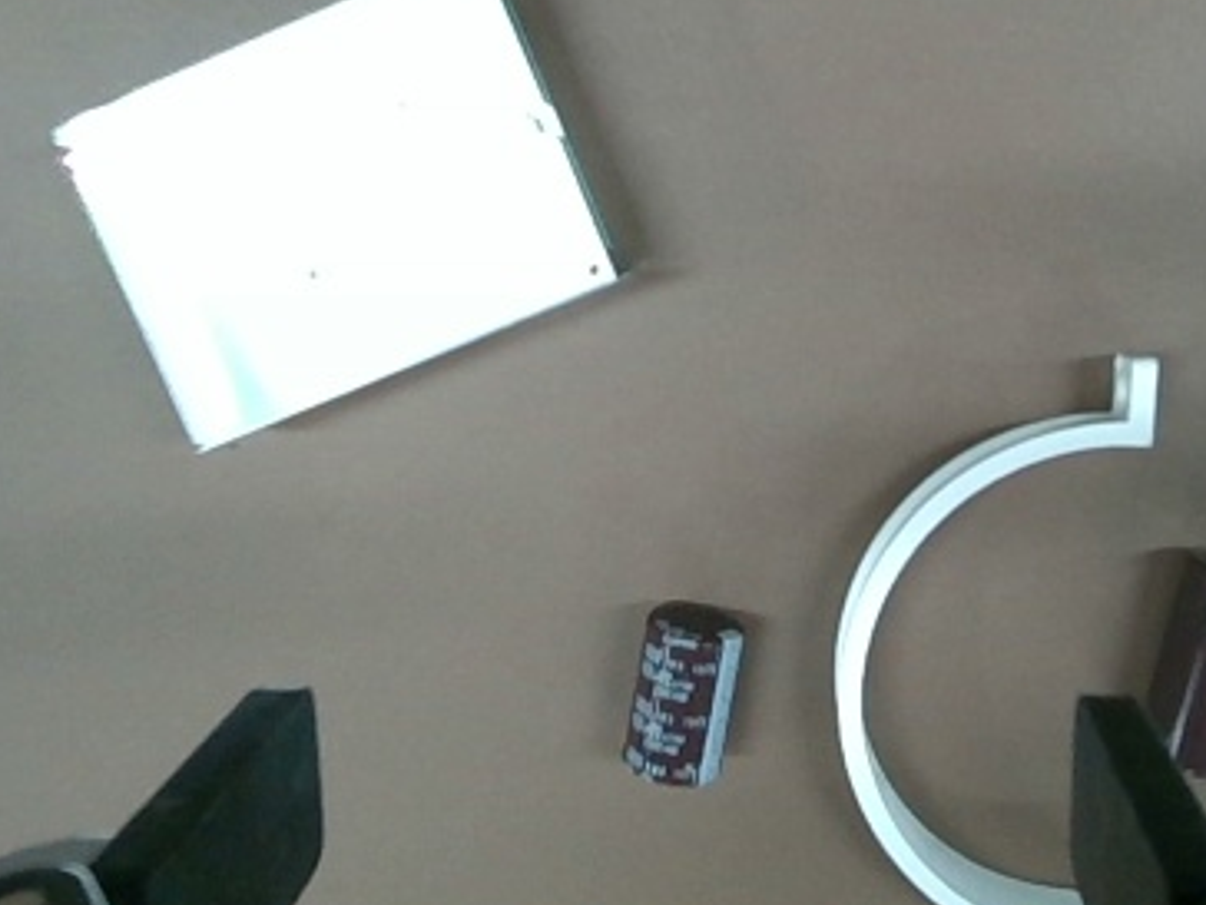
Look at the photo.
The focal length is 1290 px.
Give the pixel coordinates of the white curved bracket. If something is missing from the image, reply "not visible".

[856, 667]

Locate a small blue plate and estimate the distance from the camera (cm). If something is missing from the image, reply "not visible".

not visible

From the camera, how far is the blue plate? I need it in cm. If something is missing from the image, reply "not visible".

not visible

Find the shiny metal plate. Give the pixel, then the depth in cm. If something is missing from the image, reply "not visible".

[332, 193], 35.4 centimetres

